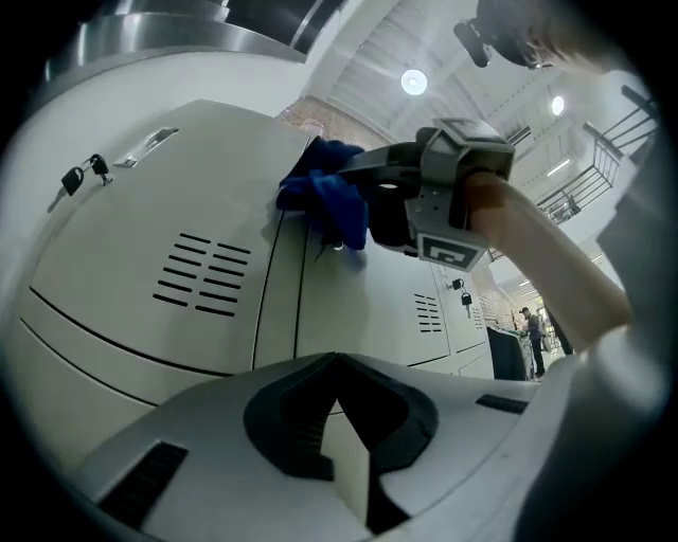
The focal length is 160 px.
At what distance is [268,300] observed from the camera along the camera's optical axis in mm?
120

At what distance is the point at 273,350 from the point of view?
10.7 centimetres

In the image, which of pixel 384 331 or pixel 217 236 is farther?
pixel 384 331

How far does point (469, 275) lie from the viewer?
0.446 metres

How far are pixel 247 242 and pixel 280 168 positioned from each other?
12.7 cm

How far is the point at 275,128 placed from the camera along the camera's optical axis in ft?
0.748

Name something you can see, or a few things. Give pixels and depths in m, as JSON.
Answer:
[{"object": "blue wad", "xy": [323, 196], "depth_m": 0.133}]

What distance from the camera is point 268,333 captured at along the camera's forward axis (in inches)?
4.32

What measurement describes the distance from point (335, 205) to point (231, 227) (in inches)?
3.75

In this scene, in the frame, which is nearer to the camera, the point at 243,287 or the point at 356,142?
the point at 243,287

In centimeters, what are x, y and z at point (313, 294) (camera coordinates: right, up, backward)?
(-2.4, -2.2, -14.3)

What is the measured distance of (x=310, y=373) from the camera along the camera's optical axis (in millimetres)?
77

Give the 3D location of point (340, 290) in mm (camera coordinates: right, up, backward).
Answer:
(1, -20, -160)

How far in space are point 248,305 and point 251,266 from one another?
33 millimetres

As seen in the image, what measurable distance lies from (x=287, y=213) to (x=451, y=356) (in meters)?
0.331

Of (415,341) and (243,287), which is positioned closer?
(243,287)

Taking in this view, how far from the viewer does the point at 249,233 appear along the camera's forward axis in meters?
0.132

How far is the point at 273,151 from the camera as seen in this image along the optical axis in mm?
195
